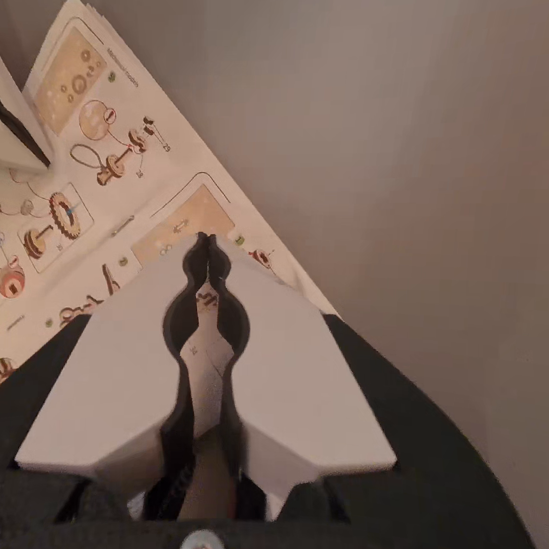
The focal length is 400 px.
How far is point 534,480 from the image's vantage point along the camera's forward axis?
0.415 ft

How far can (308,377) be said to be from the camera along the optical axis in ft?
0.266

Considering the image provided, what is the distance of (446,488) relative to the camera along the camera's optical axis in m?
0.066

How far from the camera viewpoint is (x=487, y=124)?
0.456 feet

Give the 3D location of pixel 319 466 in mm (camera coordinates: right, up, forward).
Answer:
(6, -31, 65)

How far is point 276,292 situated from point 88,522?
0.067m

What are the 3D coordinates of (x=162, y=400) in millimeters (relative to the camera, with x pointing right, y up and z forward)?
(-21, -23, 71)

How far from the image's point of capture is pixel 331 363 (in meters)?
0.085

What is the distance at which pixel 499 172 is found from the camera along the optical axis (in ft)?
0.449

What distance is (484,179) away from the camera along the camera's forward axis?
13.7 cm

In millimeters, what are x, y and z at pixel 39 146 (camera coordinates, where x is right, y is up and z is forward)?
(-107, 57, 164)

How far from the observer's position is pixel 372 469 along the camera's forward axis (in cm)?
6.7

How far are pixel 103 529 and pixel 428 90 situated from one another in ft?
0.494

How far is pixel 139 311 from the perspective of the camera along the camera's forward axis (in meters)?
0.091
